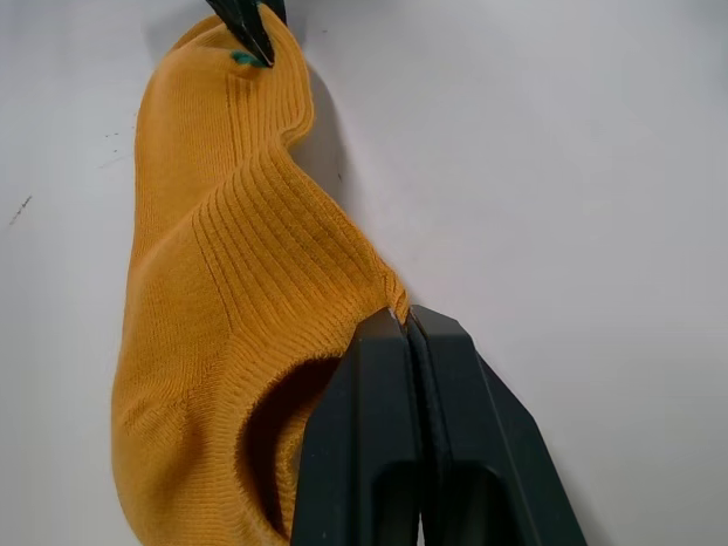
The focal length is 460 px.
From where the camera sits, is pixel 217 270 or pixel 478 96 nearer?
pixel 217 270

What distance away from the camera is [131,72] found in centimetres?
20.6

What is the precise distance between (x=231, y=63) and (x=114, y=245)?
0.09 metres

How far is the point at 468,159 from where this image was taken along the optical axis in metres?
0.14

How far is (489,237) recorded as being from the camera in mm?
127

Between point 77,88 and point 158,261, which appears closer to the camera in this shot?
point 158,261

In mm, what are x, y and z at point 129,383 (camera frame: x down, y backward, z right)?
(29, -119, -62)

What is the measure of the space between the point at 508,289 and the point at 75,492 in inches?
4.94

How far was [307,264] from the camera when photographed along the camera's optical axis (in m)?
0.11

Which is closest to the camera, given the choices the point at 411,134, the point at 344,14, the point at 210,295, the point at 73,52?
the point at 210,295

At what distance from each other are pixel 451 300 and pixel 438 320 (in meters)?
0.03

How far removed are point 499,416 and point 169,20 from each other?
0.24 meters

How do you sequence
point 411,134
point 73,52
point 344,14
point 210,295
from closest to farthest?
point 210,295, point 411,134, point 344,14, point 73,52

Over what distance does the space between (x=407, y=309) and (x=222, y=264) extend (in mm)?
49

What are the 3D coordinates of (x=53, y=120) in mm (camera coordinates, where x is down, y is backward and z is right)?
(-68, -202, -139)

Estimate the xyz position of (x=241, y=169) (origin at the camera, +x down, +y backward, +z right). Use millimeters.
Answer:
(-28, -125, -33)

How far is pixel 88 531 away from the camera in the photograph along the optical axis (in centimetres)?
11.3

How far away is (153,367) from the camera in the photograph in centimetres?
11.7

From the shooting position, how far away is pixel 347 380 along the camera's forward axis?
0.229ft

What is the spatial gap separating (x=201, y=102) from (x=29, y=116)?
0.317 ft

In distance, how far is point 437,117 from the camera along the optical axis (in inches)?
5.97

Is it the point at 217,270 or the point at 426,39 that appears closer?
the point at 217,270

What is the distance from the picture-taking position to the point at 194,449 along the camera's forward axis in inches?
4.16
